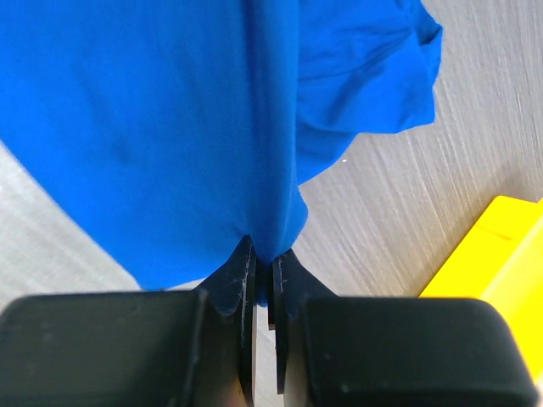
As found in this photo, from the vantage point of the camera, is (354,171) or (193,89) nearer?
(193,89)

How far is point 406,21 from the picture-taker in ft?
0.828

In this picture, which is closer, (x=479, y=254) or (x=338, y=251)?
(x=338, y=251)

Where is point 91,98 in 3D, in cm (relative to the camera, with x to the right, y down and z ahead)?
(-11.0, -6.4, 20.0)

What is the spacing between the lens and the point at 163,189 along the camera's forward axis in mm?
229

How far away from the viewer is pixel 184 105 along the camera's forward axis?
217 millimetres

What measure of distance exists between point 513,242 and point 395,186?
0.134 meters

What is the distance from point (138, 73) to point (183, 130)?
1.70 inches

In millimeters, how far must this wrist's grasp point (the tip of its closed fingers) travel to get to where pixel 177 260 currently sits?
120

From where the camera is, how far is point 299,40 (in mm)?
224

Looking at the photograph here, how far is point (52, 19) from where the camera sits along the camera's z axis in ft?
0.593

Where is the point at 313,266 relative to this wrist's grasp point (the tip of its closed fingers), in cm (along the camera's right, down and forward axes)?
(4.1, 4.1, 16.0)

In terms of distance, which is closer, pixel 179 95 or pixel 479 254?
pixel 179 95

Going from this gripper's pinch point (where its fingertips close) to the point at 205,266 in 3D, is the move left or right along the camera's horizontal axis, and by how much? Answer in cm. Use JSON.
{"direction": "left", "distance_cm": 4.7}

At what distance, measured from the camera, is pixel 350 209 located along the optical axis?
1.002 feet

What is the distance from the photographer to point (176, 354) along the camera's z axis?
0.038 metres

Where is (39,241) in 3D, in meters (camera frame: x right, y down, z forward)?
(-0.151, 0.025, 0.213)

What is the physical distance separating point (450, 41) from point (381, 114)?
101 mm

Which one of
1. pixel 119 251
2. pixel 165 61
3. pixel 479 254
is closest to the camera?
pixel 165 61

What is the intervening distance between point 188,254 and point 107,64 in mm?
135

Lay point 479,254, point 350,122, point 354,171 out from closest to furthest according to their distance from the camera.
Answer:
point 350,122 → point 354,171 → point 479,254

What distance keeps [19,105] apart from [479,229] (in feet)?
1.396

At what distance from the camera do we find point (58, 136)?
0.200m

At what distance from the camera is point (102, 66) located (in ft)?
0.647

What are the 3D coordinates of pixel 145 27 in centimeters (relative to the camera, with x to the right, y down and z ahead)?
(-7.6, -10.5, 19.7)

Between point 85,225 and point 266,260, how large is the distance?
0.514 feet

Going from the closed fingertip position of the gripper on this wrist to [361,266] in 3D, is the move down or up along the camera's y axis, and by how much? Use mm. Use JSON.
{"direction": "down", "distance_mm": 46}
